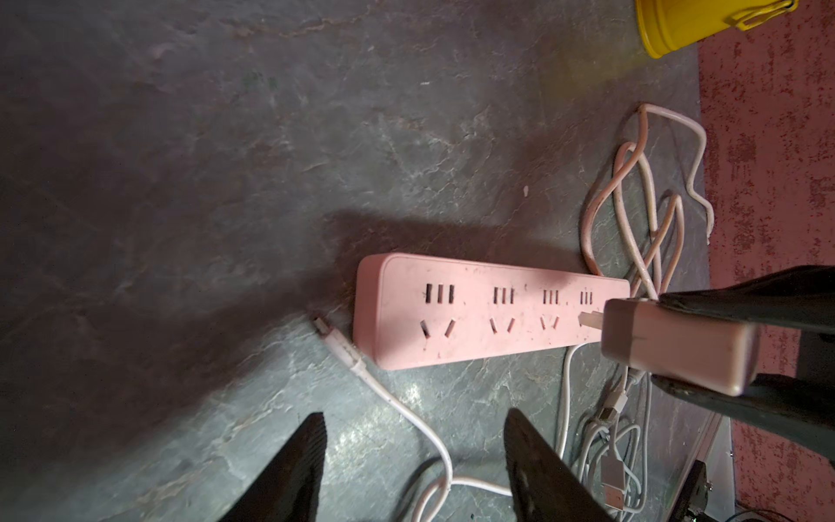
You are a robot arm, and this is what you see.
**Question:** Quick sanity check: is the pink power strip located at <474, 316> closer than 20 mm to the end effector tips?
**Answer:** no

